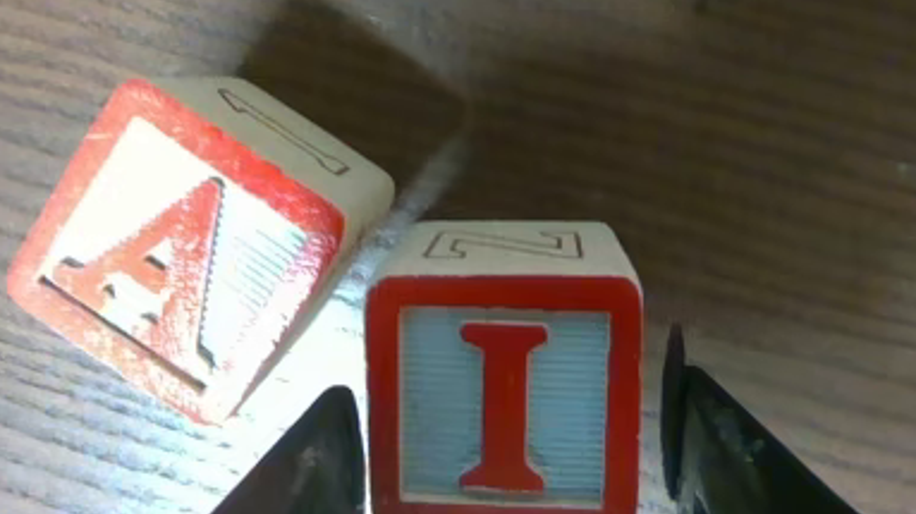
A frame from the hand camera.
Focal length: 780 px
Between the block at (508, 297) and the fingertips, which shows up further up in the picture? The block at (508, 297).
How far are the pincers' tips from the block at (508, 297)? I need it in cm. 2.3 centimeters.
